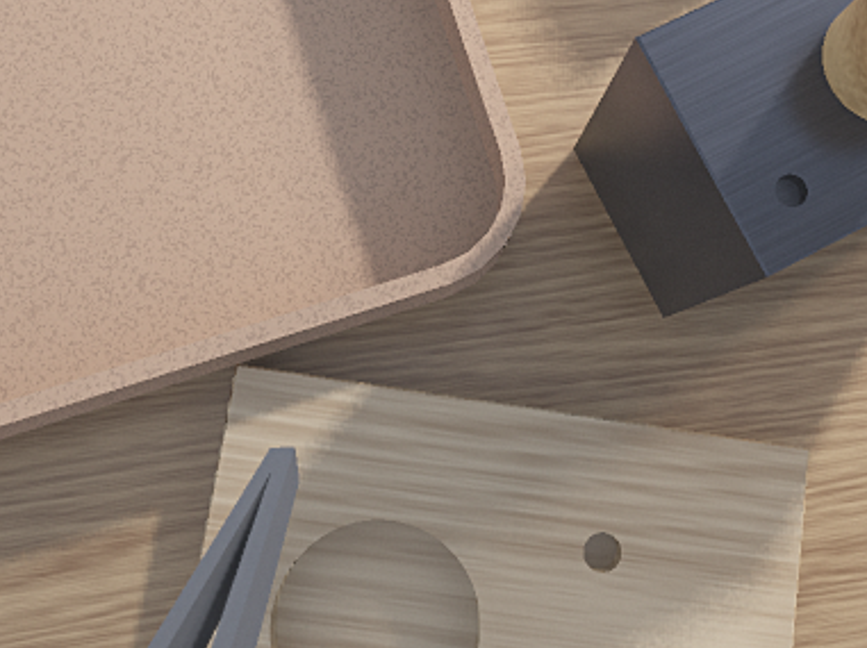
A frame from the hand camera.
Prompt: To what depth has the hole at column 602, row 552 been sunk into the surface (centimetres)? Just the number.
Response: 0.6

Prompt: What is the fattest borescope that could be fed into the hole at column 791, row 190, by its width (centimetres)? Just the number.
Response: 0.6

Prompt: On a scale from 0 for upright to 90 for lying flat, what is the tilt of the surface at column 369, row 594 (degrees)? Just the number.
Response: 90

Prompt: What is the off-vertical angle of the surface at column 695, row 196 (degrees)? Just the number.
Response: 0

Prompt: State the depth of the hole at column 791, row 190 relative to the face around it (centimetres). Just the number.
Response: 0.3

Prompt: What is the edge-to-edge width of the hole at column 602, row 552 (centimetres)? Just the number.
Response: 0.9

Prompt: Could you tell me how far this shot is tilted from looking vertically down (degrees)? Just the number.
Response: 5

